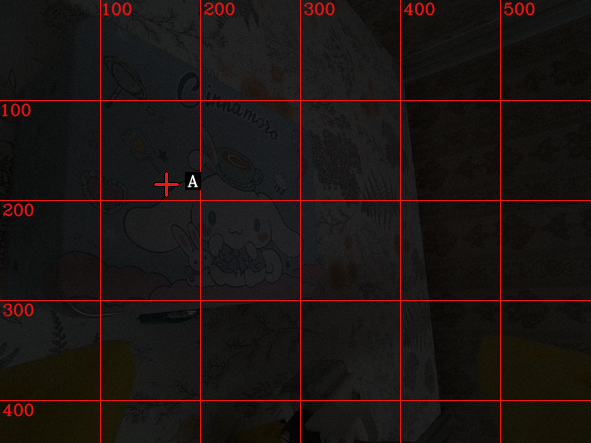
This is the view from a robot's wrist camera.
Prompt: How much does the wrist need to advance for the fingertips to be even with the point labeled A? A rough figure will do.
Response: 92 millimetres.

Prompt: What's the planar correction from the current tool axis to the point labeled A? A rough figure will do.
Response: 65 millimetres to the left / 13 millimetres up.

